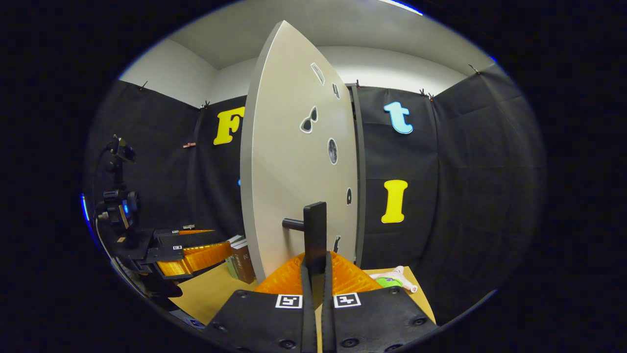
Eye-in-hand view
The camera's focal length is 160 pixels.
Straight-line distance, the surface at (203, 108) to the surface at (300, 244)? The segment joining the surface at (203, 108) and the surface at (300, 244) has a length of 53.3 inches.
Of the surface at (291, 160) and the surface at (217, 269), which lies nearer to the camera? Looking at the surface at (291, 160) and the surface at (217, 269), the camera sits closer to the surface at (291, 160).
How far off is the surface at (222, 155) from whoever took this picture? The depth of the surface at (222, 155) is 33.9 inches.
Does the gap between the lens and the surface at (283, 250) exceed 3 inches? Return a boolean. true
How far away does the surface at (203, 108) sit from the point where this was shot? The estimated depth of the surface at (203, 108) from the camera is 35.2 inches.
Can you tell how far the surface at (300, 244) is from the camera? The surface at (300, 244) sits 5.9 inches from the camera.
So how far away from us is the surface at (293, 285) in this picture? The distance from the camera to the surface at (293, 285) is 3.2 inches.
What's the spatial distance between the surface at (291, 160) and the surface at (283, 250)? In the real scene, the surface at (291, 160) and the surface at (283, 250) are separated by 3.8 inches, point to point.
